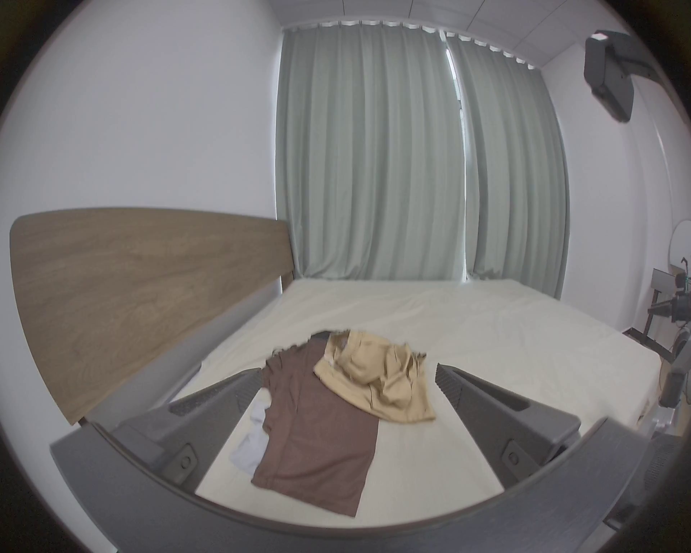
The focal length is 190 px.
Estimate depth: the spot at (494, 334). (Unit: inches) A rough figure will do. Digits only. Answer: 24
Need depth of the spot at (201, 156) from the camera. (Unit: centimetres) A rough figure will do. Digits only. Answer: 58
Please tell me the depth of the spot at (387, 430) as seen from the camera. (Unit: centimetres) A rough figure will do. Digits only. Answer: 31
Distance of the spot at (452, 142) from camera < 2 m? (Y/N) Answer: Y.
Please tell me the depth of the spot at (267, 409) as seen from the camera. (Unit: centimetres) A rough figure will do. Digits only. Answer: 32
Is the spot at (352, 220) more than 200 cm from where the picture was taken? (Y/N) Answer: N.
